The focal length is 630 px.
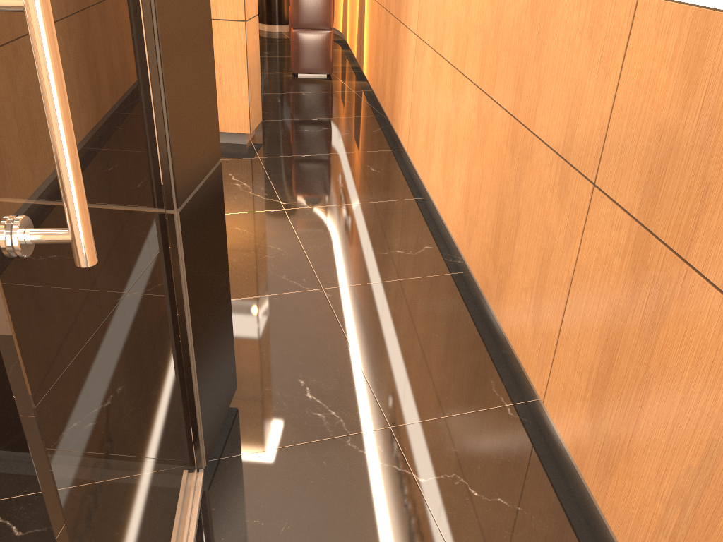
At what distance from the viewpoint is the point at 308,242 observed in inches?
139

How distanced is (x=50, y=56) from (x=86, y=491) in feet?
2.03

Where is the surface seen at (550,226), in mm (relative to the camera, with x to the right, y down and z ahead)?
(648, -151, 2147)

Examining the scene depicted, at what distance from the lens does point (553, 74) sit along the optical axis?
82.9 inches

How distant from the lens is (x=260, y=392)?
7.82ft

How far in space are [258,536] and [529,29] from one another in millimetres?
1959

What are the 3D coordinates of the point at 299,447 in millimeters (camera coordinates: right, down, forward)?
(-214, 605, 2140)

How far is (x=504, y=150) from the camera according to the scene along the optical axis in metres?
2.59

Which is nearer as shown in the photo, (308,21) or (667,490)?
(667,490)

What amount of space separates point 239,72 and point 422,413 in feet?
10.9

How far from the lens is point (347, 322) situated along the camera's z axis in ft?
9.28

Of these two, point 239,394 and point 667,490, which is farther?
point 239,394

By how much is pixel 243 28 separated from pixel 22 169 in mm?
4192

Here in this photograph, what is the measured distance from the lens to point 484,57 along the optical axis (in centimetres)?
282

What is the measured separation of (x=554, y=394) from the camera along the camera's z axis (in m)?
2.14

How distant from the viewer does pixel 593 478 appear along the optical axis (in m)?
1.87

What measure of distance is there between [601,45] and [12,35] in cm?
158

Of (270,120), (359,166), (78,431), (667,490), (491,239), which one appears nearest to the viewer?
(78,431)

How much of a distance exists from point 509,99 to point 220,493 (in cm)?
182

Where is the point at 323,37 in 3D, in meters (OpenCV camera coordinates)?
(-0.43, -2.65, 7.09)

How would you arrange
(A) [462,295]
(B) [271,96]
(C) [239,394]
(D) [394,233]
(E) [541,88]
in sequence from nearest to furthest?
1. (E) [541,88]
2. (C) [239,394]
3. (A) [462,295]
4. (D) [394,233]
5. (B) [271,96]

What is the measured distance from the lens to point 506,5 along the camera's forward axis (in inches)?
99.7

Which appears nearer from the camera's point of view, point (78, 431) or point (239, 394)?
point (78, 431)
